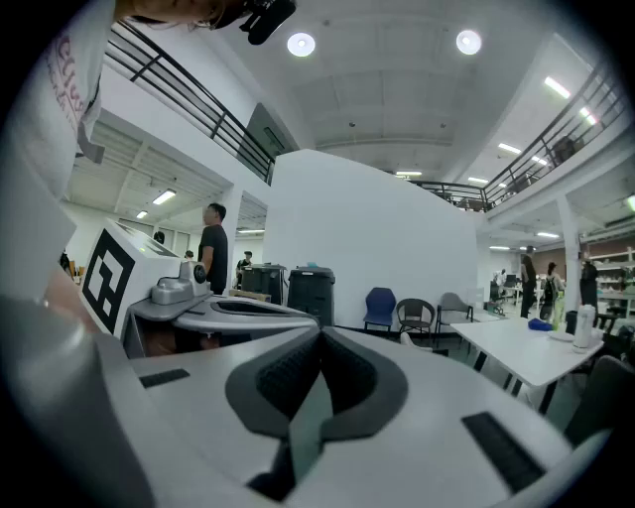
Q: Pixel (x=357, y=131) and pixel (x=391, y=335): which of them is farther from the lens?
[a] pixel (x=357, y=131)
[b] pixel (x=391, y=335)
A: a
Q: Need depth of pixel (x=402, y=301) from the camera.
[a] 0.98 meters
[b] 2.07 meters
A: b
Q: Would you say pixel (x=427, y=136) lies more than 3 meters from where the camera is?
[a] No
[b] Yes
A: b
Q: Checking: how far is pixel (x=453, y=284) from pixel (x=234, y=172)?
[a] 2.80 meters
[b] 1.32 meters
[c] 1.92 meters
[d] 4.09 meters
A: d
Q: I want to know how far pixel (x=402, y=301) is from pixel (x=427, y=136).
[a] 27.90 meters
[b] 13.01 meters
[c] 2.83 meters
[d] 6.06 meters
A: d
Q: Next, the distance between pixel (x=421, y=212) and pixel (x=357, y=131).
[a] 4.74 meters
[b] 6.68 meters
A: a
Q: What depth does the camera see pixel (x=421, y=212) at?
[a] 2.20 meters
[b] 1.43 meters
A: a
